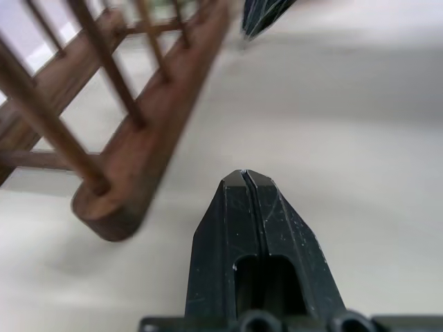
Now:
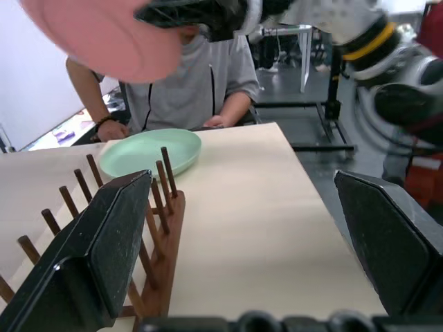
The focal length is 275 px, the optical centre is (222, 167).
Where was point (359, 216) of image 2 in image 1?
on the gripper
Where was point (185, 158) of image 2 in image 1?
out of view
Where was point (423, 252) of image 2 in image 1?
on the gripper
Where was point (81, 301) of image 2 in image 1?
on the gripper
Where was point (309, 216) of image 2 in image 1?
[408, 60]
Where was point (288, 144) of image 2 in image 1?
out of view
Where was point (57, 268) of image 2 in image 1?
on the gripper
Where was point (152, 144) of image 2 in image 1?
out of view
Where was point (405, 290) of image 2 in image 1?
on the gripper
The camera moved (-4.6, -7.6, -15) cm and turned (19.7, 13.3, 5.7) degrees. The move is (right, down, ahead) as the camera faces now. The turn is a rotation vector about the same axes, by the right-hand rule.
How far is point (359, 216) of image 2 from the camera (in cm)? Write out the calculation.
In image 1: it moves with the camera, so can't triangulate
Estimated depth ≈ 8.7 cm
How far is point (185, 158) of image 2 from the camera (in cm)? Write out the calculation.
In image 1: out of view, so can't triangulate
Estimated depth ≈ 53.6 cm
